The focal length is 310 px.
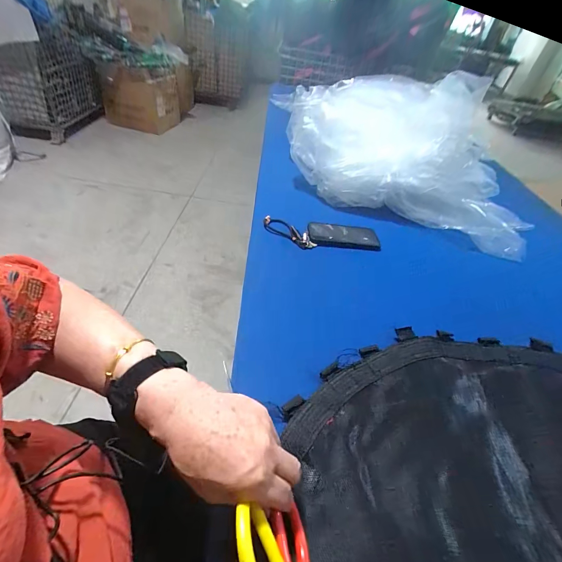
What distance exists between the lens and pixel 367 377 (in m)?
0.454

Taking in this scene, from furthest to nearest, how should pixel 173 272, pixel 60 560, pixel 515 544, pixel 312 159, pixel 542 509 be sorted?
pixel 173 272 → pixel 312 159 → pixel 542 509 → pixel 515 544 → pixel 60 560

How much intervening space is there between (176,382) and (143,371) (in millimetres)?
34

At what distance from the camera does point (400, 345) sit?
498 millimetres

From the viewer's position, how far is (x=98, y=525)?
0.312 metres

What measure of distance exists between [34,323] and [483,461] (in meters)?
0.545

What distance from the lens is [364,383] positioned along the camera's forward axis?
0.447 metres

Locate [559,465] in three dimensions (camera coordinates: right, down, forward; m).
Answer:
(0.368, 0.243, 0.407)

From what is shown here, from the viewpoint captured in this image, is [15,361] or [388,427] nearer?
[15,361]

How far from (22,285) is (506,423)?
2.028ft

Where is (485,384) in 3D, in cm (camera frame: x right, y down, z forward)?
(31.8, 16.1, 47.9)

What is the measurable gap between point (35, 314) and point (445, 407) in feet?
1.689

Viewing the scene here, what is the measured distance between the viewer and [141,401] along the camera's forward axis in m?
0.267

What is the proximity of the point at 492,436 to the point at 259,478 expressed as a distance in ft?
1.190

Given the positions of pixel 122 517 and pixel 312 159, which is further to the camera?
pixel 312 159

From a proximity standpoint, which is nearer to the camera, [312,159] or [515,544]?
[515,544]

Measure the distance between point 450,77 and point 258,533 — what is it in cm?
94.0

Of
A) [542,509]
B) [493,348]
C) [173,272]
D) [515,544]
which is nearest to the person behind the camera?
[515,544]

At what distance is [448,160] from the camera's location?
0.771 metres

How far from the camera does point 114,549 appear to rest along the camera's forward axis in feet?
1.029

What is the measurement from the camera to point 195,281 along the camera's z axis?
159.8 centimetres

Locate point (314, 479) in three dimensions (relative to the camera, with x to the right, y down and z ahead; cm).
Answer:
(3.8, 22.5, 35.1)

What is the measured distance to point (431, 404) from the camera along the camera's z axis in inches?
17.38
